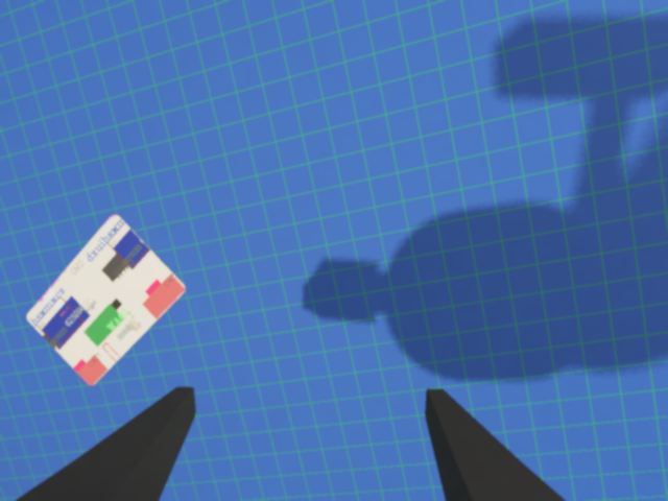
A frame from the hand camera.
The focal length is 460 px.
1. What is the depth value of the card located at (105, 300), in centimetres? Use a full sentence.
The camera sees the card located at (105, 300) at a depth of 24.5 cm.
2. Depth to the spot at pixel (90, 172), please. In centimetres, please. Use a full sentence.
The spot at pixel (90, 172) has a depth from the camera of 23.5 cm.
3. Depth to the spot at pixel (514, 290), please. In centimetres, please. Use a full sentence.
From the viewpoint of this photo, the spot at pixel (514, 290) is 20.7 cm away.
